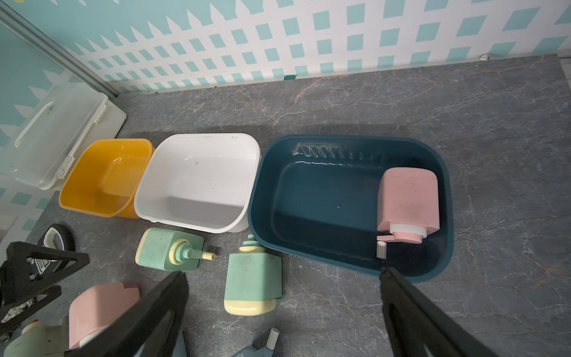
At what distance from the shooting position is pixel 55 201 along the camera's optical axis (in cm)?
56.9

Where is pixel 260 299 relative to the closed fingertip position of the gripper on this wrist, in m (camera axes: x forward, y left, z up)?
(0.138, 0.025, -0.087)

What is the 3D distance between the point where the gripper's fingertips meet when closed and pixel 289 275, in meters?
0.232

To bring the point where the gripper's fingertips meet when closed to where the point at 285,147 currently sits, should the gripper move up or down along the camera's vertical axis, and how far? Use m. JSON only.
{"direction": "up", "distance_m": 0.091}

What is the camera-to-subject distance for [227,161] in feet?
1.397

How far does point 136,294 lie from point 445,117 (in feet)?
1.990

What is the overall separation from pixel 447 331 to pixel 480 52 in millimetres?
505

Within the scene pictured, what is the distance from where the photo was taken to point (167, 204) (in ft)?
1.426

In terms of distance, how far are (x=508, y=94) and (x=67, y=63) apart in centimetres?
108.9

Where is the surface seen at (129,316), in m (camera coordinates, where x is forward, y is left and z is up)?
(0.066, 0.050, -0.044)

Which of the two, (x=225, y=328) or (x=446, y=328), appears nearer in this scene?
(x=446, y=328)

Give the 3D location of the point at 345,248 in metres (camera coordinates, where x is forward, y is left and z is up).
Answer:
(0.293, -0.094, -0.103)

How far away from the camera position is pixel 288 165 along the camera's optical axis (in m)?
0.370

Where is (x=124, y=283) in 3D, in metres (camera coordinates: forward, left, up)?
(0.356, 0.280, -0.184)

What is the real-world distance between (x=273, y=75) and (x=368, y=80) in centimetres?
23.6

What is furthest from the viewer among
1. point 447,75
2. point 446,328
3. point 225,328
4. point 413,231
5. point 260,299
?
point 447,75

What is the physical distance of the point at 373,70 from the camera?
0.413 meters

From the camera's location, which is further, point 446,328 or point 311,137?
point 311,137

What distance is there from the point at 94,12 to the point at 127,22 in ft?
0.265

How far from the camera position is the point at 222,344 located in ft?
0.973

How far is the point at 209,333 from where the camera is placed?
1.011 ft

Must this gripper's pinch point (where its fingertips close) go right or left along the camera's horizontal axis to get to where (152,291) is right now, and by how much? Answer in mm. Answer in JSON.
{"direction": "left", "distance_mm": 50}

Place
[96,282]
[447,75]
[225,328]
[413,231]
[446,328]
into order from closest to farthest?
[446,328] → [413,231] → [225,328] → [447,75] → [96,282]

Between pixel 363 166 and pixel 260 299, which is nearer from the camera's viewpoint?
pixel 260 299

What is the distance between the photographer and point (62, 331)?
1.118 ft

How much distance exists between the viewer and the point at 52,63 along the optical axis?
1.993 feet

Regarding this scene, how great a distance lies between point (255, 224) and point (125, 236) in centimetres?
34.5
